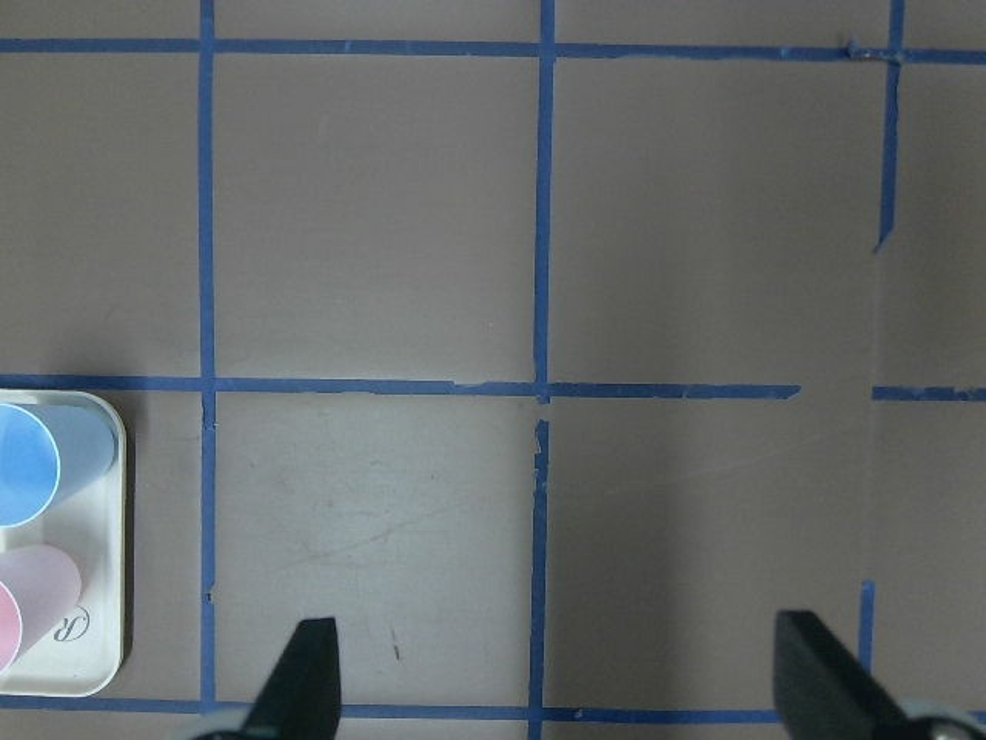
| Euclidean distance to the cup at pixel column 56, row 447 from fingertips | 38.8 cm |
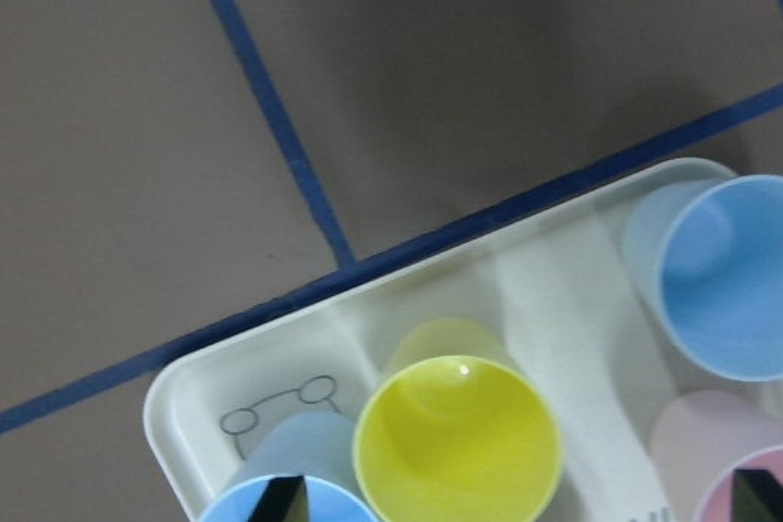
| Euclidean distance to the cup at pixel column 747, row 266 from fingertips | 17.1 cm |
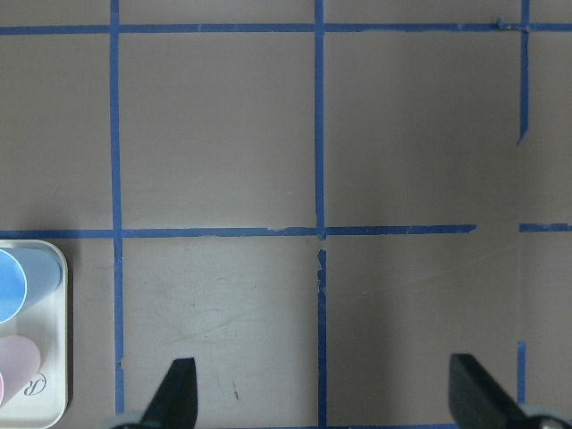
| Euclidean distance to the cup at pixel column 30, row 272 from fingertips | 37.2 cm |
